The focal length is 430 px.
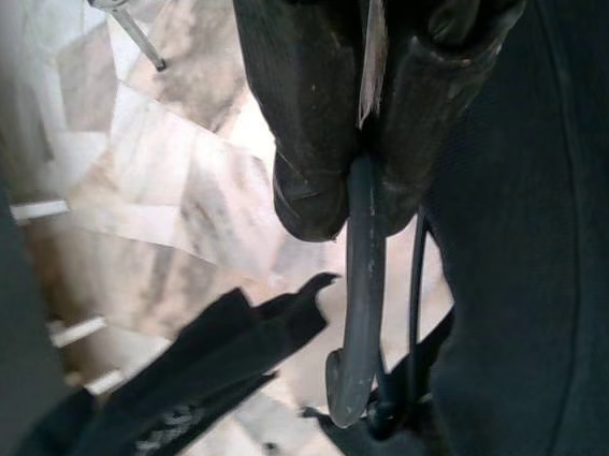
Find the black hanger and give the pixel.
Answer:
[359,290]

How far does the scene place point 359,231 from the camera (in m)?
0.071

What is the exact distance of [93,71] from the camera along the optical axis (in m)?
1.167

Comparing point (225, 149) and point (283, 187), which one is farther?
point (225, 149)

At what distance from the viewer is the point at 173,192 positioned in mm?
1133

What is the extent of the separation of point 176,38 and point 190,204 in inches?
15.59

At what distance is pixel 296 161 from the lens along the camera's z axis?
68mm

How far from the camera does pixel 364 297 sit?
0.229 ft

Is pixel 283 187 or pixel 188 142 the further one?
pixel 188 142

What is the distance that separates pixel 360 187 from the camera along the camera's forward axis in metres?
0.070

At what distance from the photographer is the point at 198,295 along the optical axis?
1175 millimetres

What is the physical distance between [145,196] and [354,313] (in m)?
1.202

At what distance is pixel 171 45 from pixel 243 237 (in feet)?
1.589

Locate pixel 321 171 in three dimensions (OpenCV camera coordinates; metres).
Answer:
(0.003, -0.009, 0.069)

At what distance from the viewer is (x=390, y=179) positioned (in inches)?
2.78

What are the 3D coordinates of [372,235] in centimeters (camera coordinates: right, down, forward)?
(1.1, 0.1, 7.1)

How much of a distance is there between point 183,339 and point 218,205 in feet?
2.077
